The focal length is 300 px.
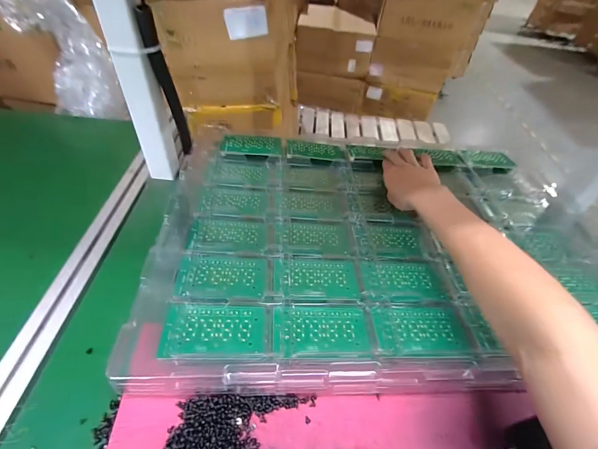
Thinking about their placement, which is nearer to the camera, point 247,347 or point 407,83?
point 247,347

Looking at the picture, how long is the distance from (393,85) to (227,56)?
5.447 feet

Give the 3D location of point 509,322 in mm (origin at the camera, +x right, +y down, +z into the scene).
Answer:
(183, 85, 264)

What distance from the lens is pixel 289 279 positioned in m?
0.383

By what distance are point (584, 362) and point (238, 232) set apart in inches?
14.56

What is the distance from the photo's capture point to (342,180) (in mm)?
530

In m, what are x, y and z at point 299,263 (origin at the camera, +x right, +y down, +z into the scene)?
(0.001, 0.052, 0.402)

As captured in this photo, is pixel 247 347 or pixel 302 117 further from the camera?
pixel 302 117

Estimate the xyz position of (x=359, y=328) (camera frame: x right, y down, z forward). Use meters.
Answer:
(0.070, 0.119, 0.349)

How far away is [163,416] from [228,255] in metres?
0.185

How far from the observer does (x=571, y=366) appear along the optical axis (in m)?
0.213

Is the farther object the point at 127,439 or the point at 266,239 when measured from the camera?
the point at 266,239

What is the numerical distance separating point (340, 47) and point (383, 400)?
218.5 cm

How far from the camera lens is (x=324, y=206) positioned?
48.7 centimetres

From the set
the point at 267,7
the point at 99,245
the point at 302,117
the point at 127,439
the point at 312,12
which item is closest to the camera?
the point at 127,439

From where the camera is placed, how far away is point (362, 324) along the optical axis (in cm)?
35.1

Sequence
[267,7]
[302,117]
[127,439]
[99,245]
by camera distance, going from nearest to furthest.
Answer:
[127,439], [99,245], [267,7], [302,117]

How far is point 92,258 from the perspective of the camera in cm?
41.7

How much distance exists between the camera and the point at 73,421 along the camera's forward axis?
295 mm

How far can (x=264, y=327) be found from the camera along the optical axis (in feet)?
1.109

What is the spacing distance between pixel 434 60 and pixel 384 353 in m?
2.206

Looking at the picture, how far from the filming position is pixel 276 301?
0.360 meters
